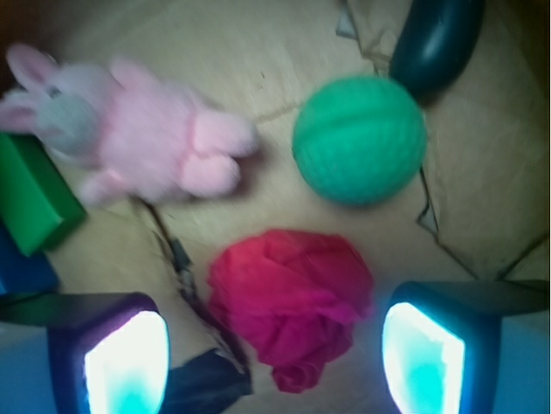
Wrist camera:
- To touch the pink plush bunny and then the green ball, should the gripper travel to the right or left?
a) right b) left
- a)
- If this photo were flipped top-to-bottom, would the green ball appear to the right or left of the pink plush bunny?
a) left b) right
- b)
